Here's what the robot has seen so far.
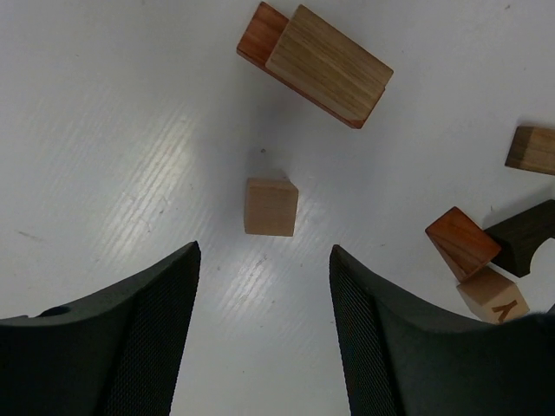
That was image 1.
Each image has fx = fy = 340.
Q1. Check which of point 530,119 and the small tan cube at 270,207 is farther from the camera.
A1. point 530,119

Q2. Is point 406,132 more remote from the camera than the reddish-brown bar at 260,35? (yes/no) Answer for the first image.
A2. yes

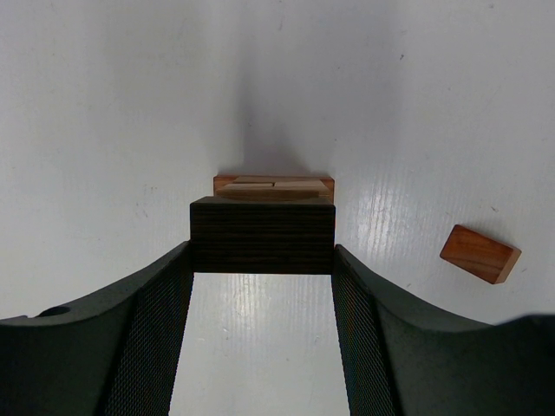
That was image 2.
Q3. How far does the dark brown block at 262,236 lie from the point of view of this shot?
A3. 137mm

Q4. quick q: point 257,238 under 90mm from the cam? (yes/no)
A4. no

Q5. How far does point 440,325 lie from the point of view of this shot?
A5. 64mm

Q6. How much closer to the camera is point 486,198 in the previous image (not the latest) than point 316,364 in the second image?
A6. 42mm

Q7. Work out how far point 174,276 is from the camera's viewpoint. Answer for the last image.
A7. 118mm

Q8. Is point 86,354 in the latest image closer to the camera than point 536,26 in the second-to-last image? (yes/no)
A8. yes

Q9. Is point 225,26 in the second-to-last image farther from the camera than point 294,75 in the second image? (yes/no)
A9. no

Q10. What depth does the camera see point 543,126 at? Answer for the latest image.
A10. 248mm

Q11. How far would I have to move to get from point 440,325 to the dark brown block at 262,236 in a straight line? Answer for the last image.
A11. 83mm

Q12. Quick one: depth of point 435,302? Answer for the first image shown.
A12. 271mm

